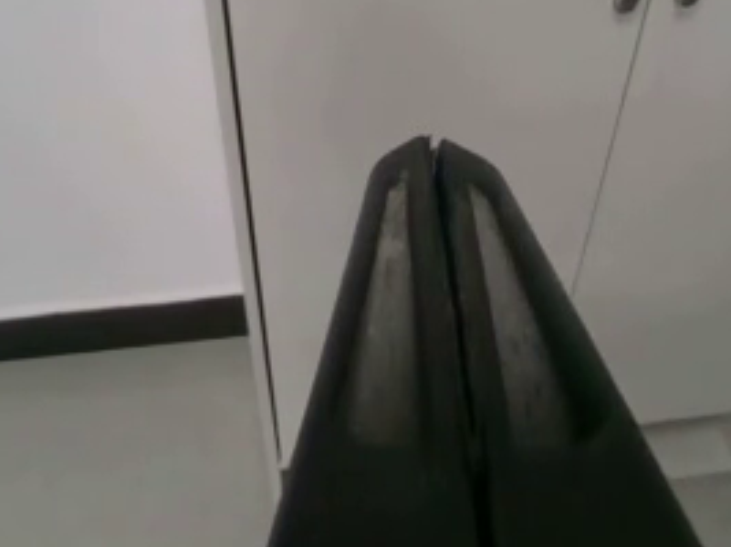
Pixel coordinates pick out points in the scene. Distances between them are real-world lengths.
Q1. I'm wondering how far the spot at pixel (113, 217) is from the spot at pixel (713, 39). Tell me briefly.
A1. My estimate is 55.4 centimetres.

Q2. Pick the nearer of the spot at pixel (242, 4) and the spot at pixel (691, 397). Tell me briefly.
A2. Pretty sure it's the spot at pixel (242, 4).

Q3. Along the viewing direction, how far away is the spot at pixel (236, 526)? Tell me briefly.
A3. 84.0 centimetres, roughly.

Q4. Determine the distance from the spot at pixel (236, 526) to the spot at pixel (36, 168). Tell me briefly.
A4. It's about 37.0 centimetres.

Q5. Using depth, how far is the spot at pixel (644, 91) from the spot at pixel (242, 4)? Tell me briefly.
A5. Around 23.0 centimetres.

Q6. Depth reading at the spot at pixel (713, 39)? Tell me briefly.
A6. That's 47.3 centimetres.

